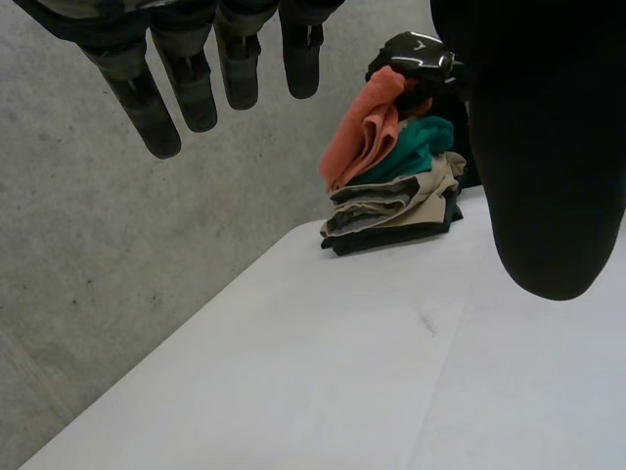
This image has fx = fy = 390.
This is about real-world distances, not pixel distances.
what is distance between pixel (445, 421) and pixel (272, 152)
Answer: 83.2 cm.
If you measured straight from pixel (384, 80) to pixel (445, 449) with a ruler, what would you get?
Answer: 48.1 cm.
From the camera, how far is pixel (336, 123)?
Answer: 128.3 cm.
